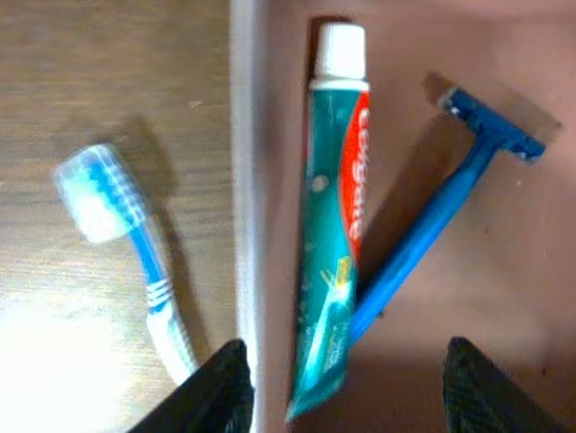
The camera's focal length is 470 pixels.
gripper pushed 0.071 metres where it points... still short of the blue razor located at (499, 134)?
Yep
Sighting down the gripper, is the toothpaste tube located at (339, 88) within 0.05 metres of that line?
Yep
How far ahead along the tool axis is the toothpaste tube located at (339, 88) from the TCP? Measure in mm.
Approximately 99 millimetres
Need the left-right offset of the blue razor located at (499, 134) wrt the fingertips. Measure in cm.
5.8 centimetres right
